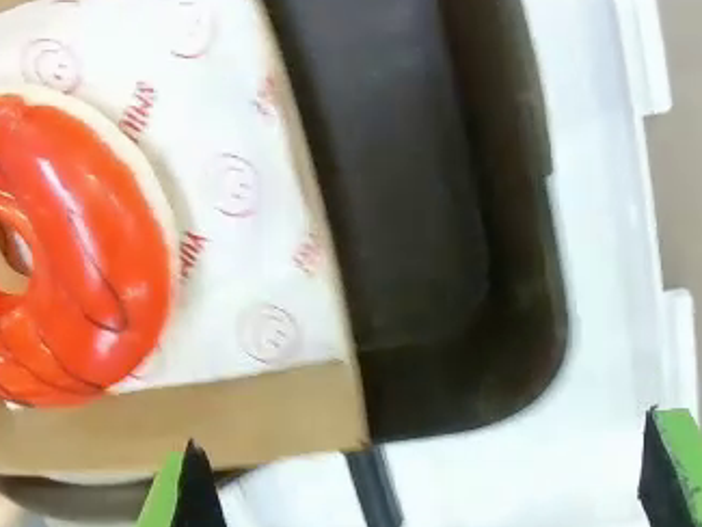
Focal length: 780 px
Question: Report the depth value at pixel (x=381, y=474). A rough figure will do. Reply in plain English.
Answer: The distance between the lens and pixel (x=381, y=474) is 45 cm.

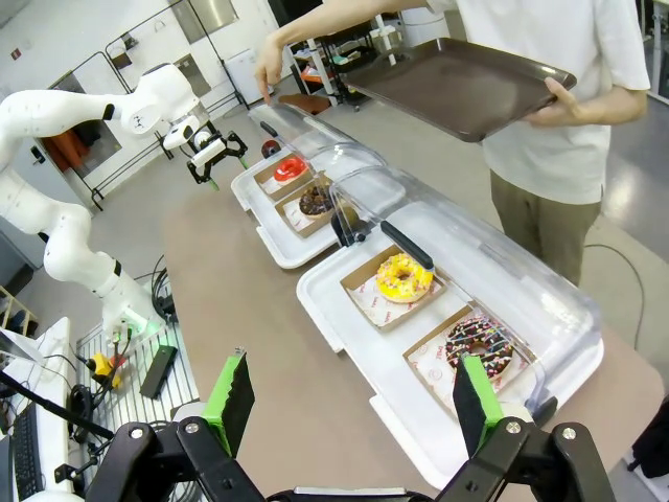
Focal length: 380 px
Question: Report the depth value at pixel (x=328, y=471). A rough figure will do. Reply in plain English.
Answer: The distance between the lens and pixel (x=328, y=471) is 47 cm.

